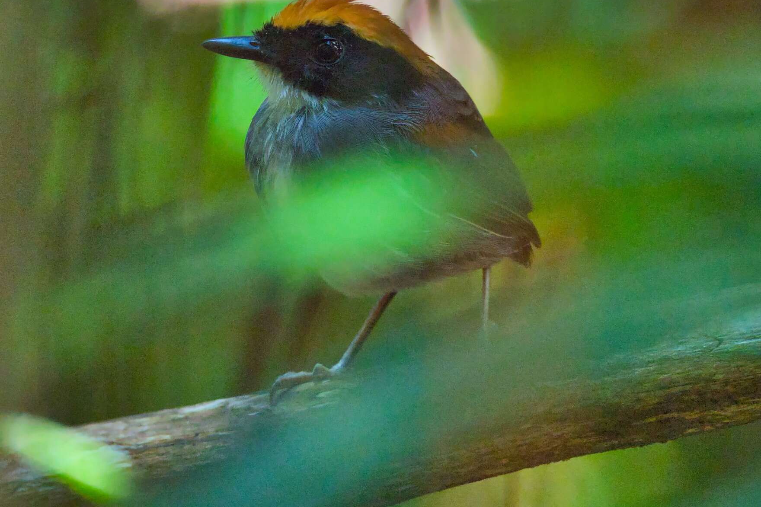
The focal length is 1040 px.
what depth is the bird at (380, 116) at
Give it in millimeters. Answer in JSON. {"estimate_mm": 273}
